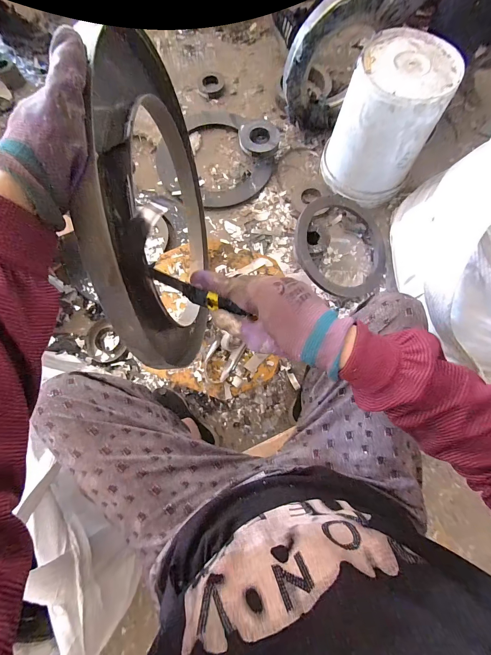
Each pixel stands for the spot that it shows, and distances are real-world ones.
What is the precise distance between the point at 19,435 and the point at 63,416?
10.66 inches

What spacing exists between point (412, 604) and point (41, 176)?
37.4 cm

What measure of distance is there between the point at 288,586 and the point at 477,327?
66.1cm

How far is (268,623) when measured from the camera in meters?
0.185

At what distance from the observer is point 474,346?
0.642 meters

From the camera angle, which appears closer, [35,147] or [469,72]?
[35,147]

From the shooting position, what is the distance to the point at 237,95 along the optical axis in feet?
3.957

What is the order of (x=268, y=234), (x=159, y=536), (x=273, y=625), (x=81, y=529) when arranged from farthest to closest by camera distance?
(x=268, y=234) > (x=81, y=529) > (x=159, y=536) > (x=273, y=625)

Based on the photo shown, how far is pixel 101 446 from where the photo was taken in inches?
17.09

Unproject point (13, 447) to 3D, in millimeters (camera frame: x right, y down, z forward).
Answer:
(-161, 83, 192)

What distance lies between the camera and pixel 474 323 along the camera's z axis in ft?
2.024

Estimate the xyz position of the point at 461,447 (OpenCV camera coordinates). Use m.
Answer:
(0.191, 0.106, 0.245)

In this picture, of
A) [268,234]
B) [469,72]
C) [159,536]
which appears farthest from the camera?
[469,72]

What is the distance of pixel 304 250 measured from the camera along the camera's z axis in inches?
34.05

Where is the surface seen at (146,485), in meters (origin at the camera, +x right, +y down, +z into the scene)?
(-0.152, 0.242, 0.426)

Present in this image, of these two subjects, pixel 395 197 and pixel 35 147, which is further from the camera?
pixel 395 197

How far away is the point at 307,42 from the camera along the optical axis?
853 mm

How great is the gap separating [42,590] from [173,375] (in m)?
0.379

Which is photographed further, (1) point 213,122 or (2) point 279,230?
(1) point 213,122

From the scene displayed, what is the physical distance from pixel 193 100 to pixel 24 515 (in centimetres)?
148.0

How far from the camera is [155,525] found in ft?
1.356

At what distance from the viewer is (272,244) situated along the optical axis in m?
1.015

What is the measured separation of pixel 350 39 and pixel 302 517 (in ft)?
6.052
